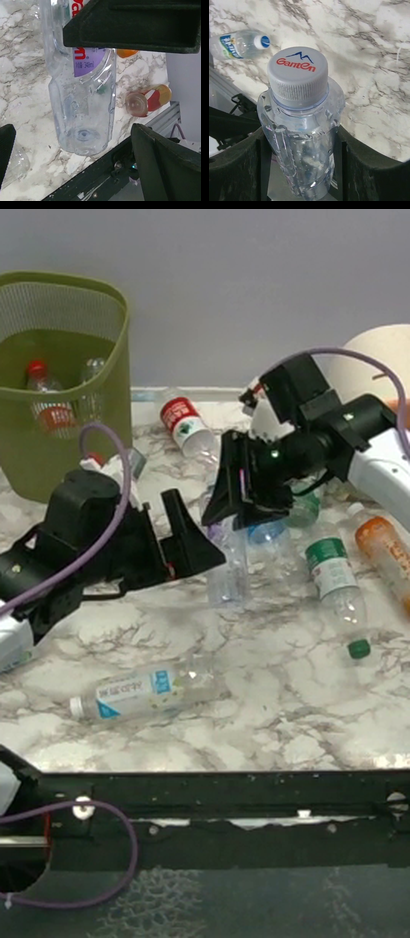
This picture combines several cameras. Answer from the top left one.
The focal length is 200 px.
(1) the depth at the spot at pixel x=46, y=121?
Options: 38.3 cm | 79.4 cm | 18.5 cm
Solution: 38.3 cm
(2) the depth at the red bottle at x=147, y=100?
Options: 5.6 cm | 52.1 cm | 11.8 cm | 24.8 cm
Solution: 52.1 cm
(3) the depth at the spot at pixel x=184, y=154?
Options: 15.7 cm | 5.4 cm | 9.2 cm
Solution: 9.2 cm
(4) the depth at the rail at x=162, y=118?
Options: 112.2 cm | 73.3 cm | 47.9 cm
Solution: 73.3 cm
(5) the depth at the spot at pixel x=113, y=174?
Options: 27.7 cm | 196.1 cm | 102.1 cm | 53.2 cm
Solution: 53.2 cm
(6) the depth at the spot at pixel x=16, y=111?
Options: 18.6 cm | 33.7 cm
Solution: 33.7 cm
